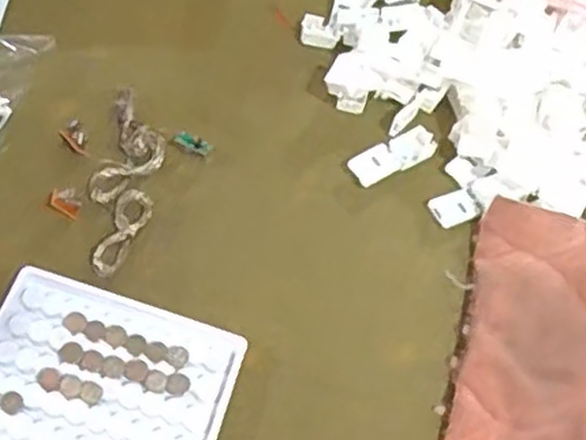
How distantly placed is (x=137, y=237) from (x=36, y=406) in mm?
111

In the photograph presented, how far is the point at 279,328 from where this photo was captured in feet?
1.44

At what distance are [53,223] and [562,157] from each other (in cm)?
30.3

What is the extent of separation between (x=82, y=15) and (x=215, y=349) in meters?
0.26

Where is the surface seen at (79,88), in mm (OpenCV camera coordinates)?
(-139, -86, 496)

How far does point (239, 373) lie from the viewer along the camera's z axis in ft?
1.36

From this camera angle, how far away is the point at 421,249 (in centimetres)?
47.0

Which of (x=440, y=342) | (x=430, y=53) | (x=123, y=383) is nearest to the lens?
(x=123, y=383)

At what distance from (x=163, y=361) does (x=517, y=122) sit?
258 mm

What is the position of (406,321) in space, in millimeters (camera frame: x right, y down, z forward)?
(62, 56, 448)

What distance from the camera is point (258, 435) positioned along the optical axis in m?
0.41

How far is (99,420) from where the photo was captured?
1.272 ft

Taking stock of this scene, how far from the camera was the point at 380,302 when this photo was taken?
0.45 meters

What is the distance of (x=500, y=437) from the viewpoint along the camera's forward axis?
0.41 m

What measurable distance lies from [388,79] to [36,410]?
0.29m

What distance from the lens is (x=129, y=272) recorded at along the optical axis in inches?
17.29

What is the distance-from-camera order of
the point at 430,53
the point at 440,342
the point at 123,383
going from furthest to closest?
the point at 430,53 → the point at 440,342 → the point at 123,383

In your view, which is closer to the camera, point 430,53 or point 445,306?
point 445,306

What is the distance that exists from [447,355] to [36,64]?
31.0 cm

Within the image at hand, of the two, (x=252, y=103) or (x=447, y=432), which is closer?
(x=447, y=432)

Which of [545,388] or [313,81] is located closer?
[545,388]

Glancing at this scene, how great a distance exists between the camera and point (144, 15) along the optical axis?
541mm

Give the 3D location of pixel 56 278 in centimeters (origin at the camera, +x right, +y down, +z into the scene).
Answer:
(-13.0, 3.2, 42.2)
